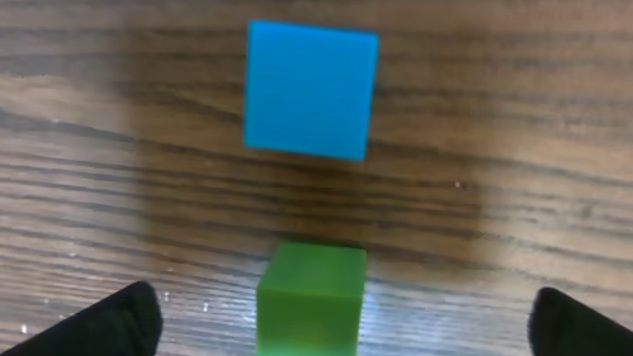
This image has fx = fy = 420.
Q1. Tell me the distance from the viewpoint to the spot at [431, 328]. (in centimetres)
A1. about 12.7 centimetres

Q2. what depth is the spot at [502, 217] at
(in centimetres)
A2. about 11.5 centimetres

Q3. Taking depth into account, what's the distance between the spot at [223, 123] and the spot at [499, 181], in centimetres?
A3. about 7.9 centimetres

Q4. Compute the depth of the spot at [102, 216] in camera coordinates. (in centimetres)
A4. about 13.1 centimetres

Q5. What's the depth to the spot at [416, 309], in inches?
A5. about 5.0 inches

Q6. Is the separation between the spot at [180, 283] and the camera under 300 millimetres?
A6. yes

